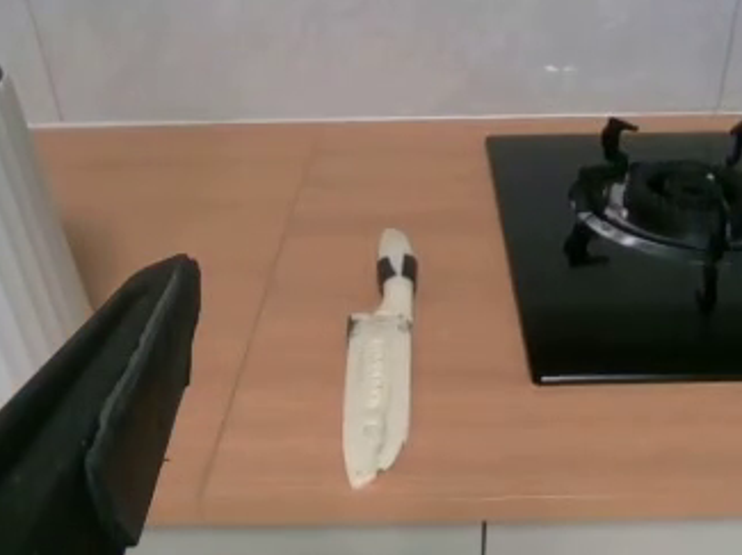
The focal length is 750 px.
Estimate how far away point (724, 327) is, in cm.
50.8
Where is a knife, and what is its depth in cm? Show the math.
Position in the image: (377, 332)
Edge pixels: (348, 357), (410, 360)
Size in pixels = √((410 − 348)² + (360 − 357)²) = 62 px
Real size ≈ 3.9 cm
Distance from the camera = focal length × real size / size in pixels = 750 × 3.9 / 62 = 47.2 cm
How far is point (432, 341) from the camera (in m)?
0.498
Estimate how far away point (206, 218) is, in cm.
63.1
